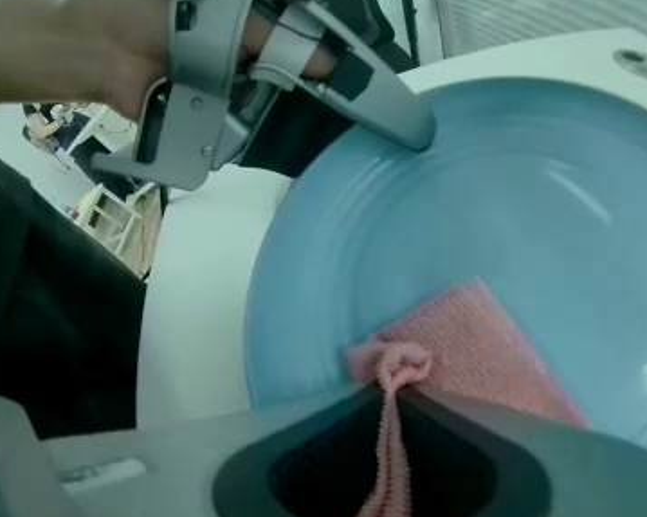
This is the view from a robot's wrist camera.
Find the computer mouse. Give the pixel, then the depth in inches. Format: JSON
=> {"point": null, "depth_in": null}
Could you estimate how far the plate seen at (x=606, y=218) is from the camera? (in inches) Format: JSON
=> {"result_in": 3.7}
